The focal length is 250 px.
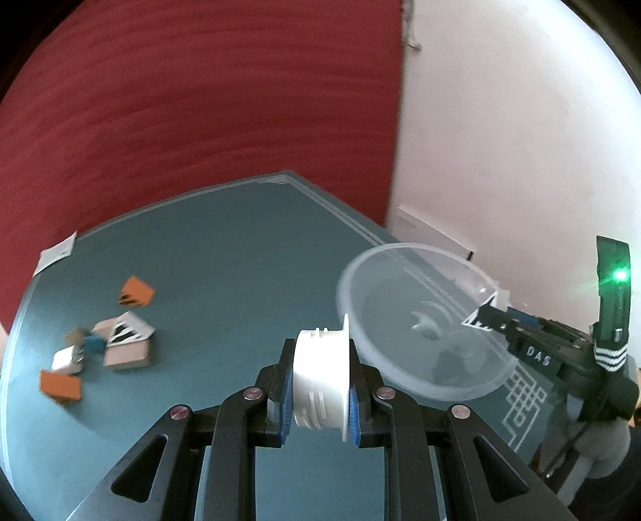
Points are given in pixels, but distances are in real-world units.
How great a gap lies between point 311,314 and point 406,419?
19.0cm

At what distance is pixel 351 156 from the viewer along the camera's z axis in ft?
2.44

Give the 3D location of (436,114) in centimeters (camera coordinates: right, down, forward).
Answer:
(37.9, -54.4, 63.1)

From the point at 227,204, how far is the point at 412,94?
0.74m

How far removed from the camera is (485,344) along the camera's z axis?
0.701 ft

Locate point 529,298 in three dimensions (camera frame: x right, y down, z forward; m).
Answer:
(0.662, 0.067, 0.590)

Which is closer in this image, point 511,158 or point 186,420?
point 186,420

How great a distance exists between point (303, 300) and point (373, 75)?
0.77 meters

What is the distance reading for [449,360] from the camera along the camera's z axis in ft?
0.69

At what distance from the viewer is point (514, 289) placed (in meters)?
0.64

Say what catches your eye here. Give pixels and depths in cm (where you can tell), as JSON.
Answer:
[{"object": "clear plastic bowl", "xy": [427, 334]}, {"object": "white charger plug", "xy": [67, 359]}, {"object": "white ribbed plastic fitting", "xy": [321, 379], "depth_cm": 8.9}, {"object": "striped white wedge", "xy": [129, 329], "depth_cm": 19.7}, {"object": "tan block", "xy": [127, 355], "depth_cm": 18.2}, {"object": "teal table", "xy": [240, 241], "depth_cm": 35.4}]

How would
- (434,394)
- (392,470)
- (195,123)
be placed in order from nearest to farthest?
(392,470), (434,394), (195,123)

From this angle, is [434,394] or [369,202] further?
[369,202]

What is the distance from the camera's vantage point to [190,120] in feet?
1.44

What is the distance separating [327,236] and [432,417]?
31.5cm

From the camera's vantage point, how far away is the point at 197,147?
1.598 feet

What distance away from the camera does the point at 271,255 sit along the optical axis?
326mm

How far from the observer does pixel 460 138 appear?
606 millimetres
